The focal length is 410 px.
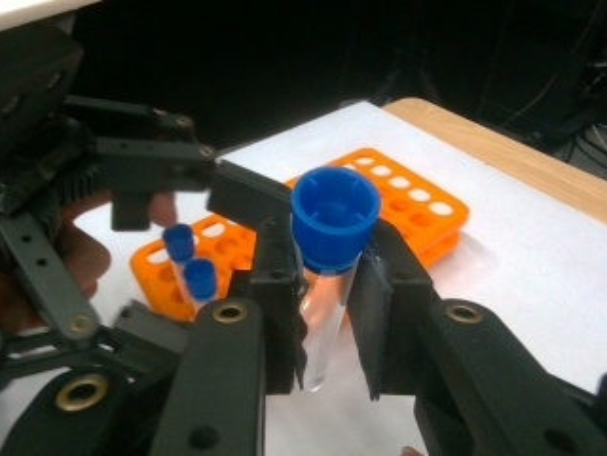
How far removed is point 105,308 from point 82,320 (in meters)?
0.235

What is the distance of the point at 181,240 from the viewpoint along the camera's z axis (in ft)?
0.681

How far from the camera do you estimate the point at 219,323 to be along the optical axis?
0.218 ft

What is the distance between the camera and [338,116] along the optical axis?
54.9cm

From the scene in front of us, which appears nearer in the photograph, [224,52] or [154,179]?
[154,179]

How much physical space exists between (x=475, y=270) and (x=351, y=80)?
1.287 meters

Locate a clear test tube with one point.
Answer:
(327, 295)

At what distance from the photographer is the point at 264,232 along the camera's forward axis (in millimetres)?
95

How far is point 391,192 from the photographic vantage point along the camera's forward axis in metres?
0.348

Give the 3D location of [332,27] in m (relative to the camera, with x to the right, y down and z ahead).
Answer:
(0.093, -0.640, 1.320)

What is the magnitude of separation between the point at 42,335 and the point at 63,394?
7.1 centimetres

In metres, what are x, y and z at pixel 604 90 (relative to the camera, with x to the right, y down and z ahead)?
(1.132, -0.520, 1.607)

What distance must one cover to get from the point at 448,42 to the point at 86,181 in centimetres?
151.9

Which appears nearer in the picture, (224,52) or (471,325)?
(471,325)

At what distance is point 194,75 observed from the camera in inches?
42.78

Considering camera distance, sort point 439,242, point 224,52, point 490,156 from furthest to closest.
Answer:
point 224,52, point 490,156, point 439,242

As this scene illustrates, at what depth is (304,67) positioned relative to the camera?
4.367 ft

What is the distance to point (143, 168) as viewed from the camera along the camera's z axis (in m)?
0.163
